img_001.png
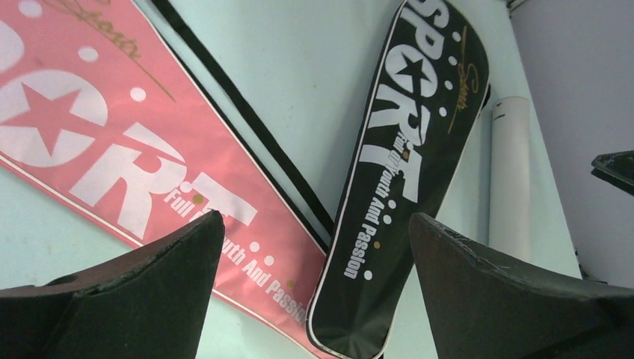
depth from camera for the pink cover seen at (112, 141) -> 13.4 in
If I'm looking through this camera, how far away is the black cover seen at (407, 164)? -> 18.3 in
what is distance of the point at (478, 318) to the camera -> 3.3 in
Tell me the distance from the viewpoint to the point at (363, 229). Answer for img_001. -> 15.6 in
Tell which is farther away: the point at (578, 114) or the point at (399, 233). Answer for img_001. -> the point at (578, 114)
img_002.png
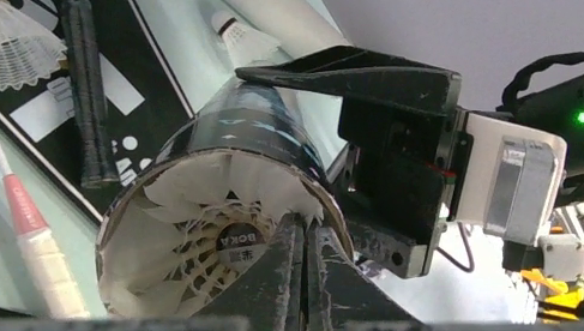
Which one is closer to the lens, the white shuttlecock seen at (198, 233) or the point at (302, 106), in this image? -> the white shuttlecock seen at (198, 233)
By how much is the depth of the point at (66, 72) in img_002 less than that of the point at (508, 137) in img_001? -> 6.4 in
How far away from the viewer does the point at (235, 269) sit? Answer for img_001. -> 14.5 in
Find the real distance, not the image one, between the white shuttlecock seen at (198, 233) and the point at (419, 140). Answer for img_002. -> 6.6 in
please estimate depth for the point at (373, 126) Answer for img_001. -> 18.3 in
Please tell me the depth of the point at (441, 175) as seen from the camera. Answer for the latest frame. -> 10.6 in
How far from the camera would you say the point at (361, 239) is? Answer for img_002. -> 11.6 in
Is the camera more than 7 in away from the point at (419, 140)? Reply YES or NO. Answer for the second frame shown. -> YES
